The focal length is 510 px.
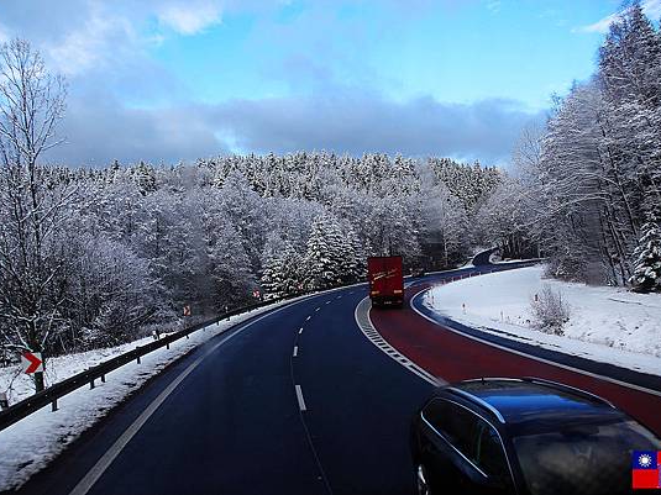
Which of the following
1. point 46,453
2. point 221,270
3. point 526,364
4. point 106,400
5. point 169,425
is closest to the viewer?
point 46,453

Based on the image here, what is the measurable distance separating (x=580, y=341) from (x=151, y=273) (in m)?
44.5

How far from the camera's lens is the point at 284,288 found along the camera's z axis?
67924 mm

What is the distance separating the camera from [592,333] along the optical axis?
20.7m

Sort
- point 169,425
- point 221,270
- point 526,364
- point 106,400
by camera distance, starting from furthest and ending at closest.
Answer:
point 221,270
point 526,364
point 106,400
point 169,425

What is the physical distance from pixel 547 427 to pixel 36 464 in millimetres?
7578

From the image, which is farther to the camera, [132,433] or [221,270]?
[221,270]

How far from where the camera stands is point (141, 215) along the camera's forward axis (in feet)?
189

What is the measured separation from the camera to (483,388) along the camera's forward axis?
5.42 meters

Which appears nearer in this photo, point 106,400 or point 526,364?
point 106,400

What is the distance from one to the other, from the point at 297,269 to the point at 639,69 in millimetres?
44397

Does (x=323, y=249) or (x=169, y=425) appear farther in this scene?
(x=323, y=249)

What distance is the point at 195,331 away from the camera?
30810mm

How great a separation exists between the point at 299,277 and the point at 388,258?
31.2 m

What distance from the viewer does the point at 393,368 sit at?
15171 mm

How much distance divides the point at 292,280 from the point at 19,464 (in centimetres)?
6080

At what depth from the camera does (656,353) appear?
51.5 feet

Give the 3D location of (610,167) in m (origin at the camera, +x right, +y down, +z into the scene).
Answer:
(20.56, -5.89, 37.71)

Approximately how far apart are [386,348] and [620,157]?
27885mm

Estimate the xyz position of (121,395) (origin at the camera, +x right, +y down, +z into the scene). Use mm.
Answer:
(-5420, 3848, 12996)

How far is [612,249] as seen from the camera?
4487 centimetres

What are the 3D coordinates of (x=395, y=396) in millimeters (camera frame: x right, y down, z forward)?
(1457, 3340, 11346)

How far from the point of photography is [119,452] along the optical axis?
324 inches
